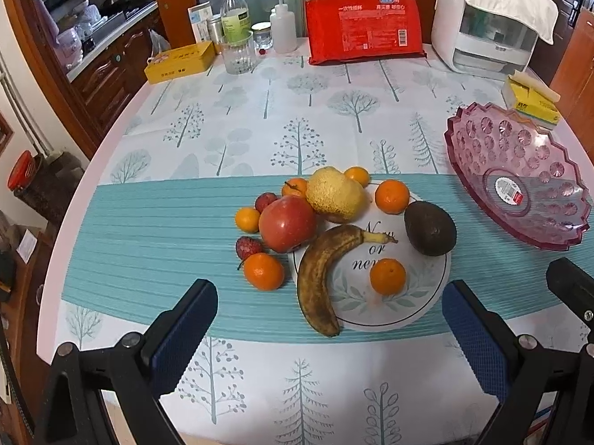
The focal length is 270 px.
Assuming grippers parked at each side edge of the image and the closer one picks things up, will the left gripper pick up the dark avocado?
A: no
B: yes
A
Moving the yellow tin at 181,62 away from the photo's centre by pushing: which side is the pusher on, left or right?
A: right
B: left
A
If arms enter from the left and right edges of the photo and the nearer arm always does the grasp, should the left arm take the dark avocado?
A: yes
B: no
B
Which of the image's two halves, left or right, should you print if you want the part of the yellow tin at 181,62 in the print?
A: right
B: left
B
